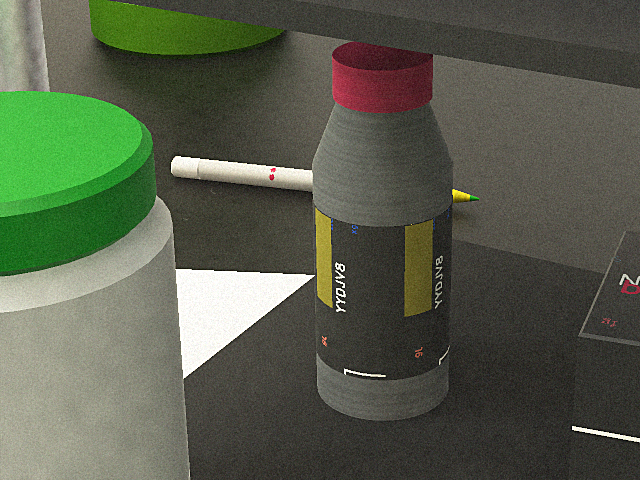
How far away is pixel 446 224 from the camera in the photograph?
1.468 feet

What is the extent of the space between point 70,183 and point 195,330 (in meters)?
0.27

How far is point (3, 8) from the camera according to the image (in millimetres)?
368

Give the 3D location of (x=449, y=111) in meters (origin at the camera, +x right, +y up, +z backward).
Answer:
(0.065, 0.064, -0.732)

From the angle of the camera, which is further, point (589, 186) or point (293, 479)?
point (589, 186)

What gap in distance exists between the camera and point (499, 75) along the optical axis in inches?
30.63

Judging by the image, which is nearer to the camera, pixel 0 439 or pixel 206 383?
pixel 0 439

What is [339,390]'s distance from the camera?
0.47 meters

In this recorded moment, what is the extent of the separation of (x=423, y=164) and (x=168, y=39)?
397mm

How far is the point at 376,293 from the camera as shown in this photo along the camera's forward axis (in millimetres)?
445

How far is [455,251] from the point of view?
57.3 centimetres

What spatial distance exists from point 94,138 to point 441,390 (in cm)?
20.9

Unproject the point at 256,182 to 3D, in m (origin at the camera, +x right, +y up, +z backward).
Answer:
(-0.028, 0.025, -0.649)

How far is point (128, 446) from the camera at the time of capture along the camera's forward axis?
297 millimetres

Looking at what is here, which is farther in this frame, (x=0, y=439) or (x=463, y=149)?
(x=463, y=149)

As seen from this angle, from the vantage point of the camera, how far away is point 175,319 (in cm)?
30.7

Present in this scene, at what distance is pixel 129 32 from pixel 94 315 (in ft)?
1.80

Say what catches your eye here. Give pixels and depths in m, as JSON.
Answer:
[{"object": "bottle", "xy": [382, 238], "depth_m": 0.437}]
